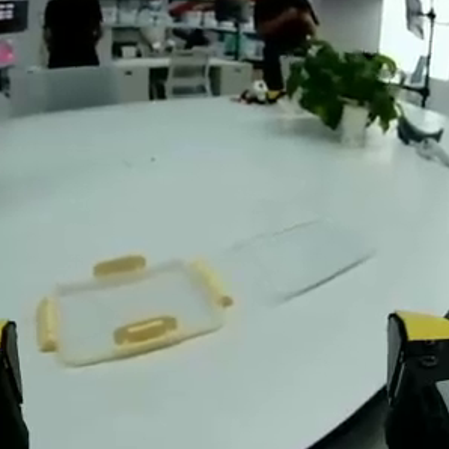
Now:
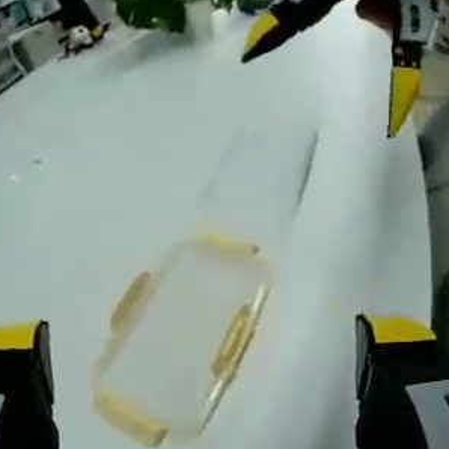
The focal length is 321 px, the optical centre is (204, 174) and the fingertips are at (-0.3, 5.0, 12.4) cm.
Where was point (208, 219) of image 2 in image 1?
[215, 262]
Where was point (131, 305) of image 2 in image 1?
[115, 271]
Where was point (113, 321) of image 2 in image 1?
[95, 271]
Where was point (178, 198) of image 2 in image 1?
[214, 238]
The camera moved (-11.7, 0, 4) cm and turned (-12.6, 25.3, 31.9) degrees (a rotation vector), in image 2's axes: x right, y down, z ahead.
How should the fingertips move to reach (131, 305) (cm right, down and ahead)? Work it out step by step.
Same point in image 1: (115, 271)
Lens distortion: large, but it has little effect on this depth
Corrected for the turn = (115, 271) rotated by (12.6, -25.3, -31.9) degrees = (11, 291)
Parallax in x = 11 - 131 = -120 px
Pixels from centre = 11 - 204 = -193 px
Depth = (focal length * move right - pixels from centre * move ahead) / parallax = (321 * (-11.7) - (-193) * 4) / (-120) = (-3755.7 - (-772)) / (-120) = -2983.7 / (-120) = 24.9 cm
Right of the camera ~ -6.1 cm
Down from the camera ~ 10.9 cm
From the fingertips = (right, down, depth) - fingertips = (-6.1, 10.9, 24.9) - (-0.3, 5.0, 12.4) = (-5.8, 5.9, 12.5) cm
Is that point where the fingertips would close? no
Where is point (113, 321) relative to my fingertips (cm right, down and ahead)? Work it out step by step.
Same point in image 1: (95, 271)
Lens distortion: large, but it has little effect on this depth
Corrected for the turn = (95, 271) rotated by (12.6, -25.3, -31.9) degrees = (-11, 306)
Parallax in x = -11 - 113 = -124 px
Pixels from centre = -11 - 204 = -215 px
Depth = (focal length * move right - pixels from centre * move ahead) / parallax = (321 * (-11.7) - (-215) * 4) / (-124) = (-3755.7 - (-860)) / (-124) = -2895.7 / (-124) = 23.4 cm
Right of the camera ~ -7.4 cm
Down from the camera ~ 11.9 cm
From the fingertips = (right, down, depth) - fingertips = (-7.4, 11.9, 23.4) - (-0.3, 5.0, 12.4) = (-7.1, 6.9, 11.0) cm
Is that point where the fingertips would close? no
